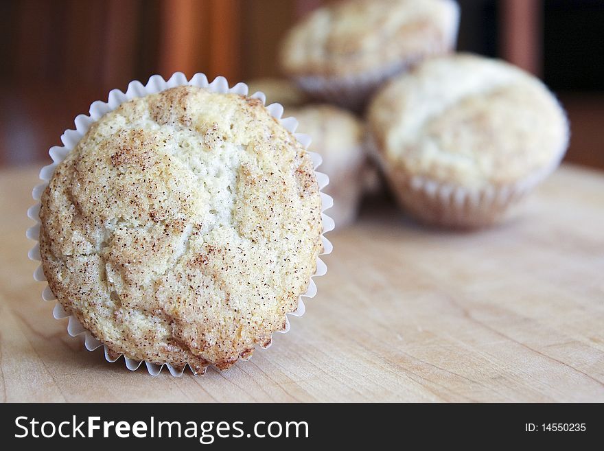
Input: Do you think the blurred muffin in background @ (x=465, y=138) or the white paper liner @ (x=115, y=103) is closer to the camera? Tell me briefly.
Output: The white paper liner, it seems.
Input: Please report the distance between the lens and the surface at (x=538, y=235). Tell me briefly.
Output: Close to 37.0cm.
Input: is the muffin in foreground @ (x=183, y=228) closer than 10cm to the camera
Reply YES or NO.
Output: NO.
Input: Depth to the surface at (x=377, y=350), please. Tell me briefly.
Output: 26.7cm from the camera.
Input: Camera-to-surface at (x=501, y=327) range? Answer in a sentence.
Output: I'd say 28.2cm.
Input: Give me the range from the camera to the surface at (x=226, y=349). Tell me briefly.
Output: 24.1cm.
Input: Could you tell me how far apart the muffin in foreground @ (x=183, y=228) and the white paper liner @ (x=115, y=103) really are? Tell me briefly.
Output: Close to 4.4cm.
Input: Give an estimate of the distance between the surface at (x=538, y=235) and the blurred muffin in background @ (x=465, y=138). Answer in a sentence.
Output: I'd say 4.8cm.
